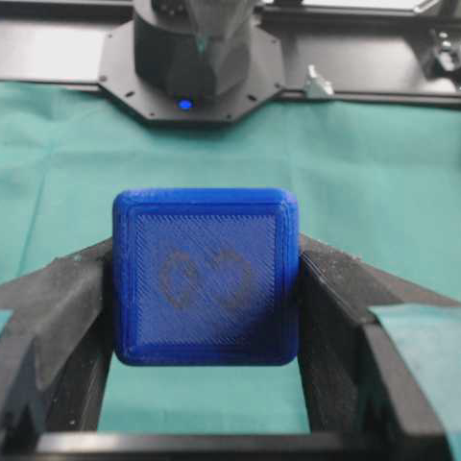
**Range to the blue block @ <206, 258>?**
14.7 cm.

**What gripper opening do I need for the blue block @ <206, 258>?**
4.3 cm.

